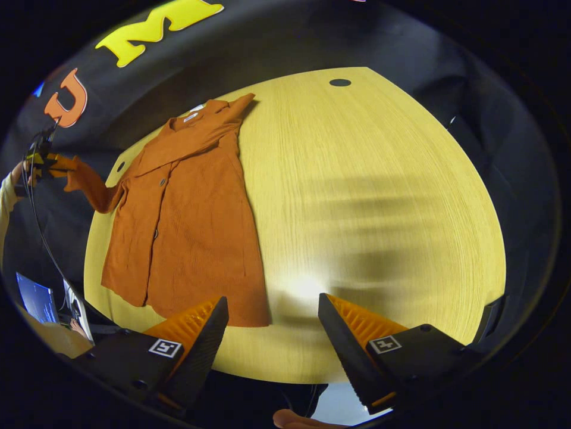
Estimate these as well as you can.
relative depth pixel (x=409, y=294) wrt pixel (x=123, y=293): -11.3cm
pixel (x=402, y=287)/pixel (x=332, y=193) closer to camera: pixel (x=402, y=287)
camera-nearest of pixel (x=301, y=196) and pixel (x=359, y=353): pixel (x=359, y=353)
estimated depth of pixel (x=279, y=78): 45.4cm
